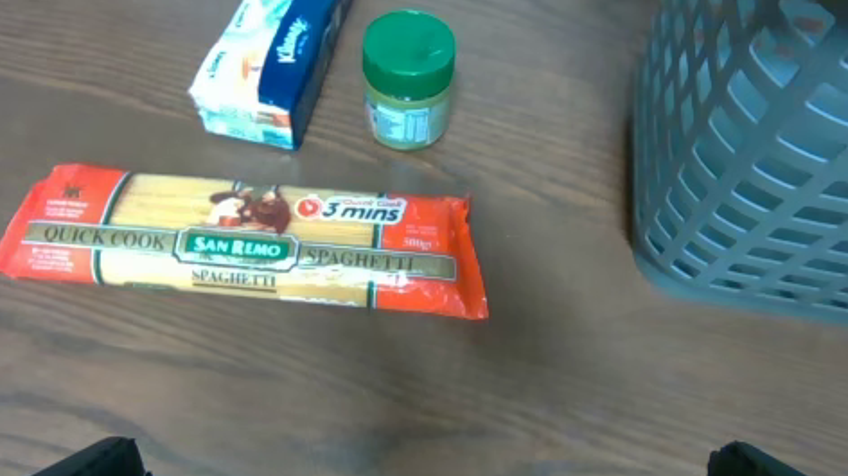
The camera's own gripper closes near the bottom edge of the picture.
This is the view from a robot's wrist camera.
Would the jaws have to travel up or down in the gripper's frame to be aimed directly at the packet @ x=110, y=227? Move the gripper down.
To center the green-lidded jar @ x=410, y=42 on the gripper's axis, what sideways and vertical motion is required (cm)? It's 1.1 cm left and 3.4 cm up.
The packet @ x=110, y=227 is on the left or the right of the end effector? That's left.
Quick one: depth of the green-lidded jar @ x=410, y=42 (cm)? Roughly 40.2 cm from the viewpoint.
